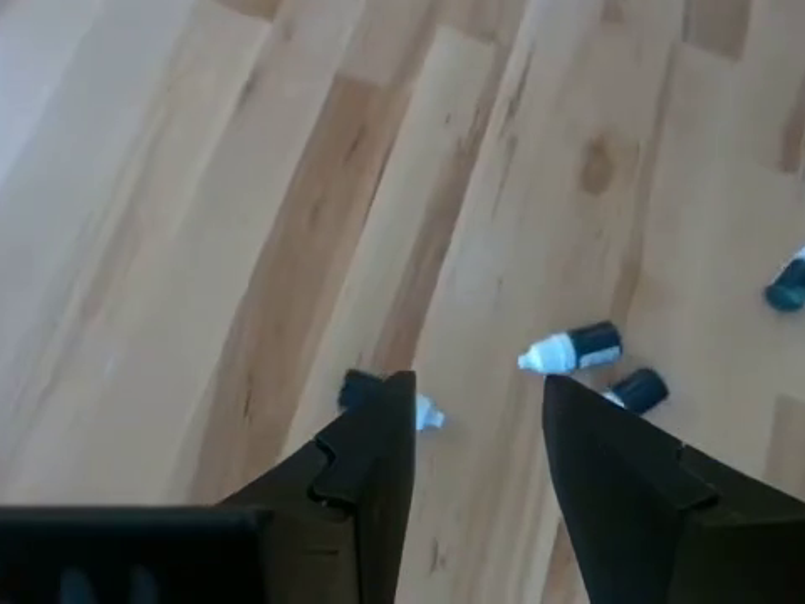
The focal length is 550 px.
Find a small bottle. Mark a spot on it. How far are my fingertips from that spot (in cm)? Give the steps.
Where the fingertips would meet: at (490, 402), depth ≈ 11.0 cm
Small bottle: at (587, 346), depth ≈ 25.9 cm
Forward = object depth - fingertip depth = 25.9 - 11.0 = 14.9 cm
Right of the fingertips ≈ 6.0 cm
Down from the fingertips ≈ 0.0 cm
Straight-line distance = √(forward² + right² + down²) = √(14.9² + 6.0² + 0.0²) = 16.1 cm
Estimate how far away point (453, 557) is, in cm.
24.6
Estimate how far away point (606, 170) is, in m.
0.300
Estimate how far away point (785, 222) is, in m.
0.302
